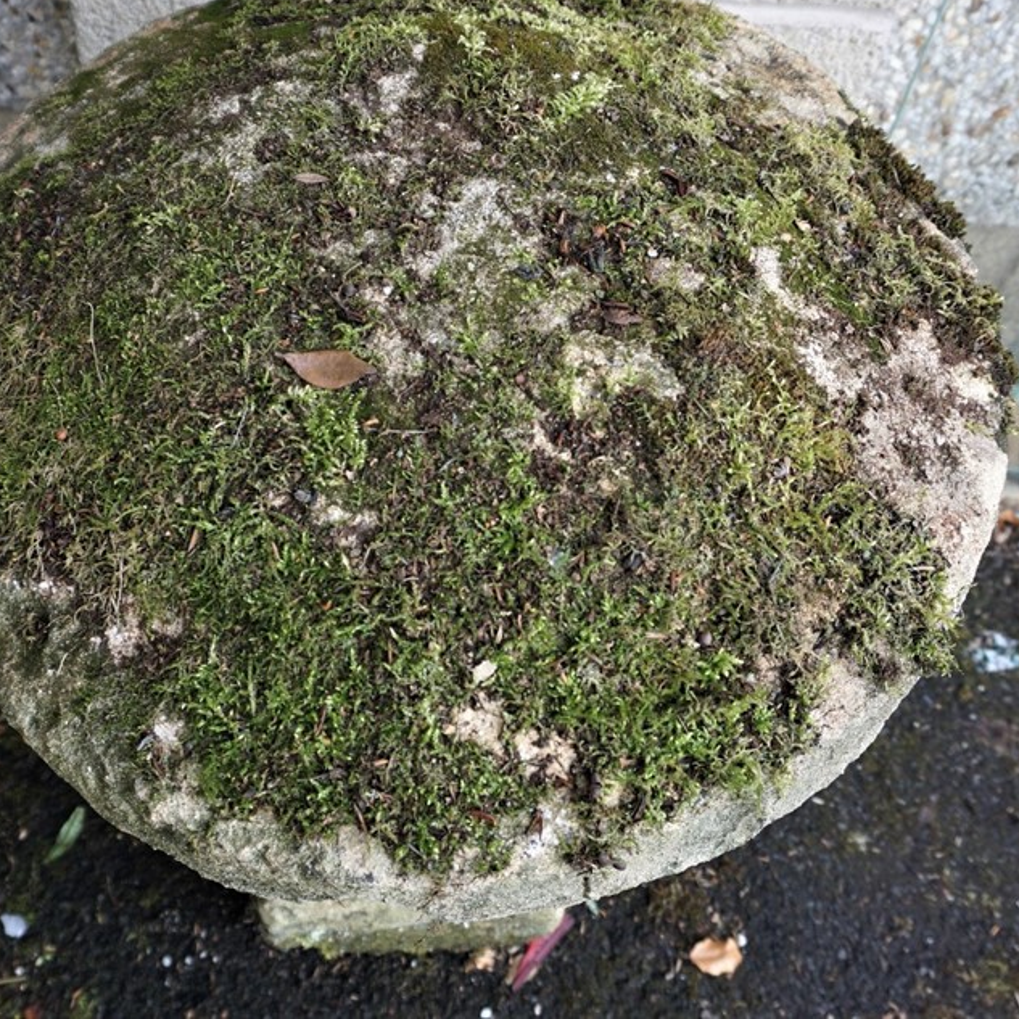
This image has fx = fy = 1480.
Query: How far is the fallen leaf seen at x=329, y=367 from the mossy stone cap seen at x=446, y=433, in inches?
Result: I get 2.4 in.
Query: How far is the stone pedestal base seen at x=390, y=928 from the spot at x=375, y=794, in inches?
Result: I get 9.1 in.
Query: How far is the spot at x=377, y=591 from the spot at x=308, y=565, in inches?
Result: I get 1.2 in.
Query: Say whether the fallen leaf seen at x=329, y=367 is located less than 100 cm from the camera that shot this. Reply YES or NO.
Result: YES
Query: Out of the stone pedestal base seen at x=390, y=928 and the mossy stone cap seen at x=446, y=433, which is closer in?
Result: The mossy stone cap is closer.
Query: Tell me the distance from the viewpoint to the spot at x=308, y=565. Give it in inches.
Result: The depth is 24.2 in.
